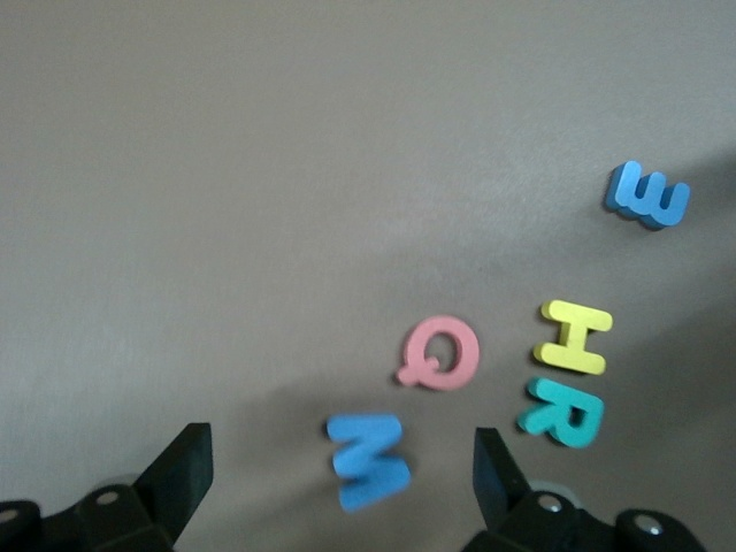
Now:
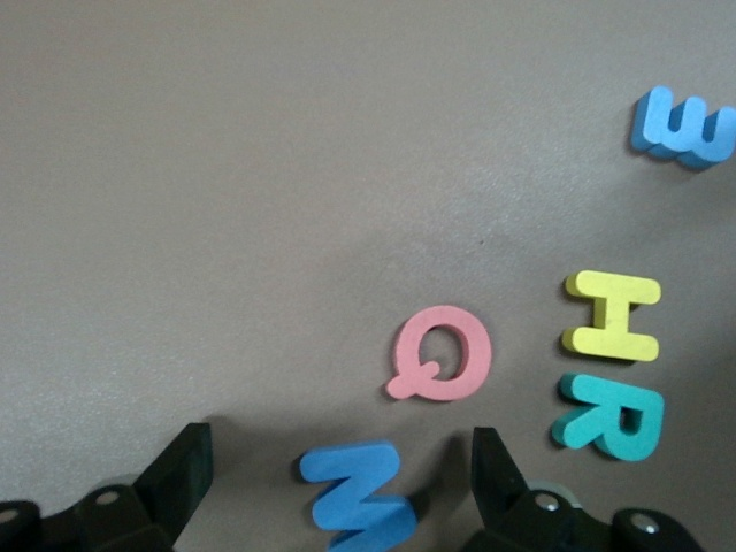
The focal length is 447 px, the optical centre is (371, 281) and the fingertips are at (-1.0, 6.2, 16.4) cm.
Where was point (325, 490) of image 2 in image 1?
[344, 448]
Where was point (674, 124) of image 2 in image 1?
[640, 192]
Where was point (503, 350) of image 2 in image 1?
[487, 354]
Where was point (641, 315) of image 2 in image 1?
[594, 338]
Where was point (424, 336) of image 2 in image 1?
[430, 339]
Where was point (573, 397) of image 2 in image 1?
[536, 395]
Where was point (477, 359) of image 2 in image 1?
[468, 360]
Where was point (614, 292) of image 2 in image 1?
[577, 319]
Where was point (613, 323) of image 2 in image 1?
[573, 343]
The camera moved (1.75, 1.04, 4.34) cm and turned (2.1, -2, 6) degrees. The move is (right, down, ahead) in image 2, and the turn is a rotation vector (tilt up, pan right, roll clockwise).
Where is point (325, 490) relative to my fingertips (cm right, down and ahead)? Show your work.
Match in image 1: (344, 448)
Lens distortion: small
With the camera's turn undone = (344, 448) rotated by (-2.1, 2, -6) degrees = (378, 468)
Disparity in x = 378 - 325 = 53 px
Pixels from centre = 378 - 371 = 7 px
Depth = (focal length * move right - pixels from centre * move ahead) / disparity = (447 * 1.75 - 7 * 4.34) / 53 = (782.25 - 30.38) / 53 = 751.87 / 53 = 14.2 cm
Right of the camera = (x - centre x) * depth / focal length = (325 - 371) * 14.2 / 447 = -1.5 cm
Down from the camera = (y - centre y) * depth / focal length = (490 - 281) * 14.2 / 447 = 6.6 cm
From the fingertips = (right, down, depth) - fingertips = (-1.5, 6.6, 14.2) - (-1.0, 6.2, 16.4) = (-0.5, 0.4, -2.2) cm
Between the fingers? yes
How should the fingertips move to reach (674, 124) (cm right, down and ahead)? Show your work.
Match in image 1: (640, 192)
Lens distortion: small
With the camera's turn undone = (640, 192) rotated by (-2.1, 2, -6) degrees = (649, 178)
Disparity in y = 178 - 124 = 54 px
Pixels from centre = 178 - 281 = -103 px
Depth = (focal length * move down - pixels from centre * move ahead) / disparity = (447 * 1.04 - (-103) * 4.34) / 54 = (464.88 - (-447.02)) / 54 = 911.9 / 54 = 16.9 cm
Right of the camera: about 11.6 cm
Down from the camera: about -6.0 cm
From the fingertips = (right, down, depth) - fingertips = (11.6, -6.0, 16.9) - (-1.0, 6.2, 16.4) = (12.6, -12.2, 0.5) cm
Between the fingers? no
